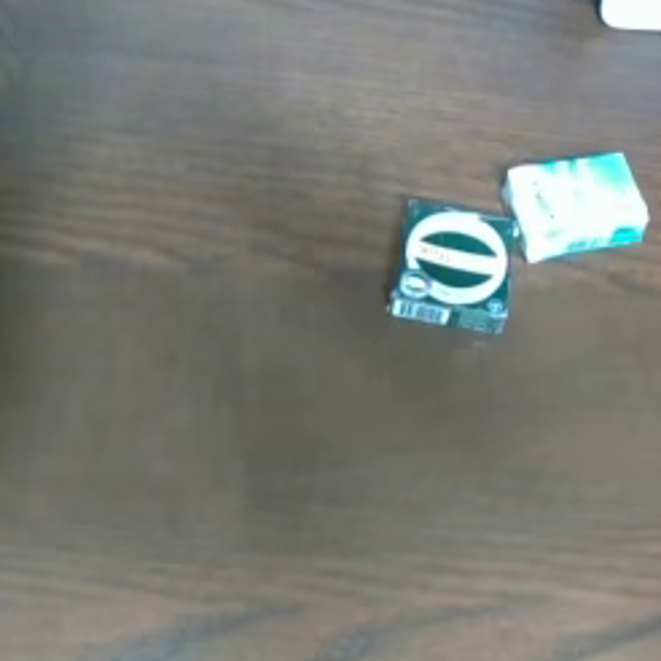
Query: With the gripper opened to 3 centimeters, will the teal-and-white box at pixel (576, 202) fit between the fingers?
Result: no
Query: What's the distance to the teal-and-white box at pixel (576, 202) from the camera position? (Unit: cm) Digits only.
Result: 49.3
